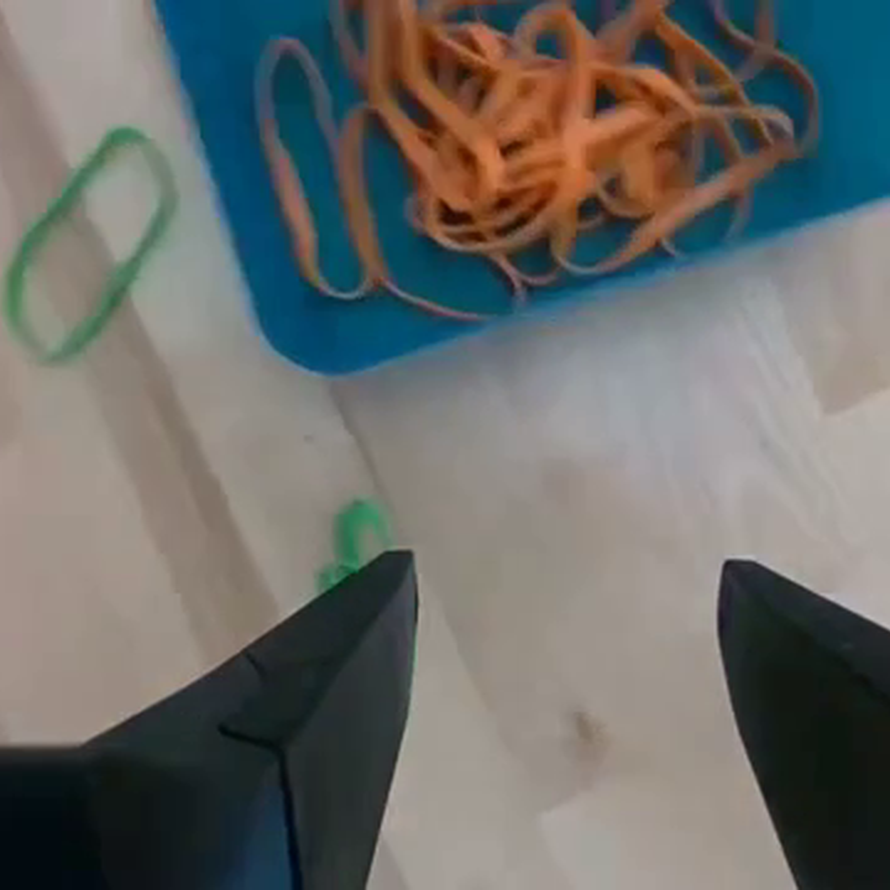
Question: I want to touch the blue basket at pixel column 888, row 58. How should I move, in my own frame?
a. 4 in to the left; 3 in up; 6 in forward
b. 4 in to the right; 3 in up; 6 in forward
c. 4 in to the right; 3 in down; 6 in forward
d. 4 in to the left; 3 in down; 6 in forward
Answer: b.

